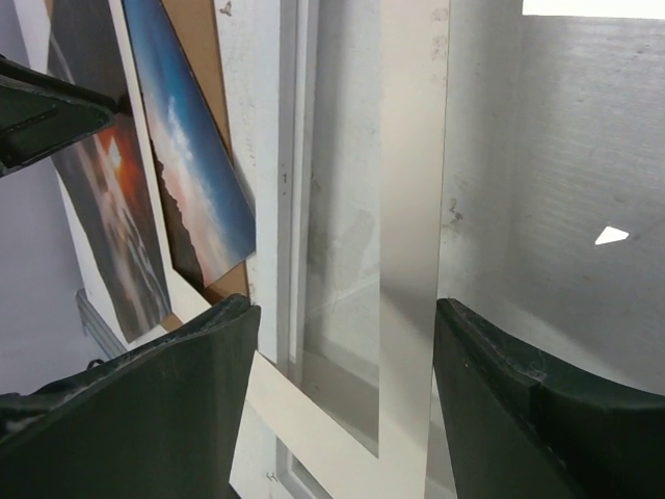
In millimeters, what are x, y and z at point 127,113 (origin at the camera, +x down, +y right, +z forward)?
(-106, -160, 356)

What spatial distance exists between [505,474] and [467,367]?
0.026 metres

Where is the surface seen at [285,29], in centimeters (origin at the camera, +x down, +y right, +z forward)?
(-8.5, -1.8, 17.4)

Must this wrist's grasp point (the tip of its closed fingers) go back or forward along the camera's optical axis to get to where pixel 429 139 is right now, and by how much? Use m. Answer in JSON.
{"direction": "back", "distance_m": 0.024}

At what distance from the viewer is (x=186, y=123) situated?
0.288m

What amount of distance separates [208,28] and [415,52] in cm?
16.1

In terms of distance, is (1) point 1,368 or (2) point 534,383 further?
(1) point 1,368

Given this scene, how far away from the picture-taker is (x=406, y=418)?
6.23 inches

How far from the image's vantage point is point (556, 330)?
0.473ft

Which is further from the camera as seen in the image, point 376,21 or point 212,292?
point 212,292

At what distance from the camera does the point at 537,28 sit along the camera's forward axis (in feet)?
0.402

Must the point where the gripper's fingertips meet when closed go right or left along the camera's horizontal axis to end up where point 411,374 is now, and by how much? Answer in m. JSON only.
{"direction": "right", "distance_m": 0.024}

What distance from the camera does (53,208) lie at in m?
0.669

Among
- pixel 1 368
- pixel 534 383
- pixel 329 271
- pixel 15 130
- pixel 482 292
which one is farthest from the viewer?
pixel 1 368

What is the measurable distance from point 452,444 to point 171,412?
2.80 inches

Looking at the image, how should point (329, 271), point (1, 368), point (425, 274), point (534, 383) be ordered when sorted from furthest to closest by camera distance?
point (1, 368) > point (329, 271) > point (425, 274) > point (534, 383)

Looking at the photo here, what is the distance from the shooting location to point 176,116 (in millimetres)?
295

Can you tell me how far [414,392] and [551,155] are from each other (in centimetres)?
8.7

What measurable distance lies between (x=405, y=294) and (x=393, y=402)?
0.044 meters

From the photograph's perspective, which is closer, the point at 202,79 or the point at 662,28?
the point at 662,28

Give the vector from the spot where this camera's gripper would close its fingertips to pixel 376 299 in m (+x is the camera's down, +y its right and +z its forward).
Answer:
(0.005, 0.017, 0.057)

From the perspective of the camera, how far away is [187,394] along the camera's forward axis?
8.7 centimetres

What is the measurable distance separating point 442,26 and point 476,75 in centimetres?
3.0

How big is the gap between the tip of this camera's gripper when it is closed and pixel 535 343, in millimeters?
68

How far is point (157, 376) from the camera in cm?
8.1

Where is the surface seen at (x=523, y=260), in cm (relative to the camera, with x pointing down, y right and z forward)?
(0.4, 6.3, 14.6)

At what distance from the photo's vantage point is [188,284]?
1.176 ft
